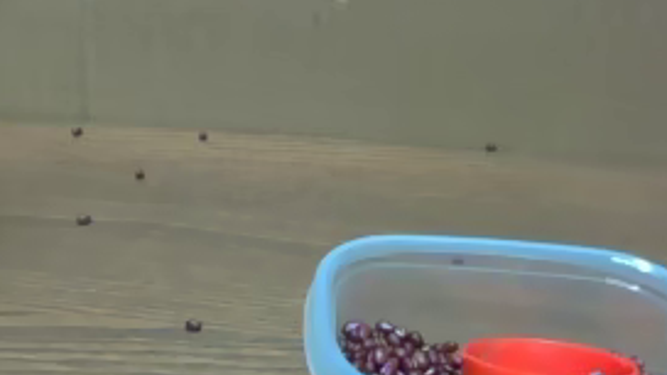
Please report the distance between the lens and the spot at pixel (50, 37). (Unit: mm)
591 millimeters.
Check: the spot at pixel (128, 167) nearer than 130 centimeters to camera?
Yes.
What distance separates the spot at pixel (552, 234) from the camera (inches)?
20.8 inches.
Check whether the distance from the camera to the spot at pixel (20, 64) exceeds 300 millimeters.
Yes.
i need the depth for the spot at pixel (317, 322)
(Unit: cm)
29.7 centimeters.
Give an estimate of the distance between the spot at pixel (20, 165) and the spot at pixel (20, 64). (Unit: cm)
10.4 centimeters.
